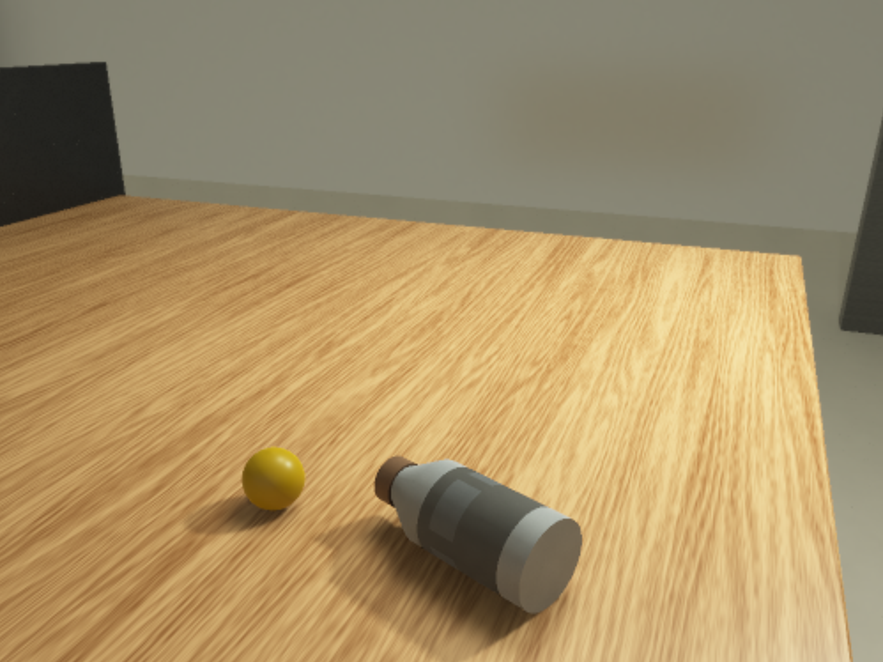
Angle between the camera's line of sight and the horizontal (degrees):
20
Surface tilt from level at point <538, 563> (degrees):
90
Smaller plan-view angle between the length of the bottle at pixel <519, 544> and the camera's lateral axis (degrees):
44
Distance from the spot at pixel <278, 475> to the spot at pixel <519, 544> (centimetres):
16.6
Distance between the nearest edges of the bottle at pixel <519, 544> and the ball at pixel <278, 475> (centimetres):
4.9
